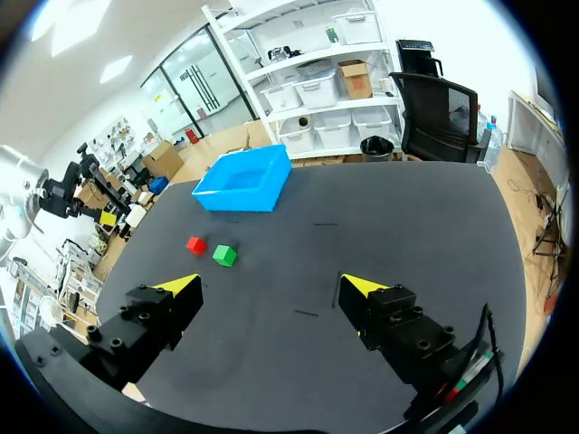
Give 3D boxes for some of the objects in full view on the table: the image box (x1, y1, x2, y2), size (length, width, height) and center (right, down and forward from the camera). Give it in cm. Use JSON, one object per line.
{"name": "green cube", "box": [213, 245, 237, 267], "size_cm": [3.3, 3.3, 2.9], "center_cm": [-12.3, 8.0, 35.1]}

